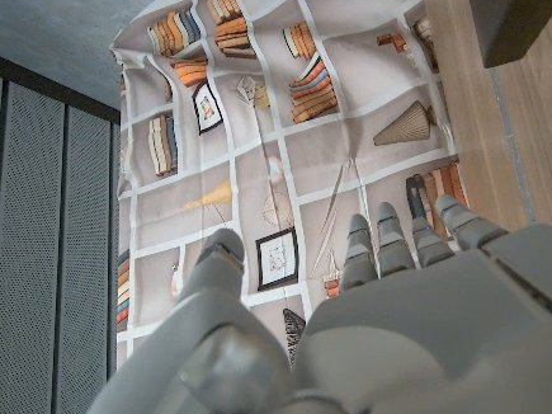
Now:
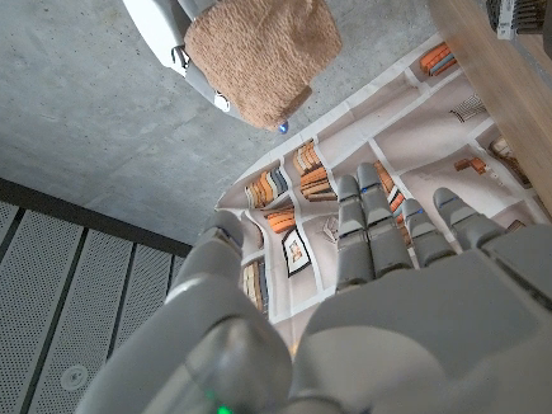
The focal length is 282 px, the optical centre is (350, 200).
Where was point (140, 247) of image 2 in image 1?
[14, 86]
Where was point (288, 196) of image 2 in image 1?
[201, 46]
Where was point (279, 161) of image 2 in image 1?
[191, 1]
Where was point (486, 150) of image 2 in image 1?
[410, 28]
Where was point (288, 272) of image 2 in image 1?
[199, 129]
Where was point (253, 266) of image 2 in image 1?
[159, 119]
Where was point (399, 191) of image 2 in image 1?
[320, 58]
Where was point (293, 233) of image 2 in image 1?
[204, 87]
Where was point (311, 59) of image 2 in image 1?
out of view
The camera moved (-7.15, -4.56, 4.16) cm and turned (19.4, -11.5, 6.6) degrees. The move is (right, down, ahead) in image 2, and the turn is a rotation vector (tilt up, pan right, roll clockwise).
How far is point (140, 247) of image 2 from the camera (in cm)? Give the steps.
In image 1: (14, 86)
Lens distortion: small, but non-square pixels can throw off triangulation
Estimated depth ≈ 138.6 cm
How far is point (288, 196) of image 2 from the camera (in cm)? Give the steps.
In image 1: (201, 46)
Lens distortion: small, but non-square pixels can throw off triangulation
Estimated depth ≈ 89.9 cm
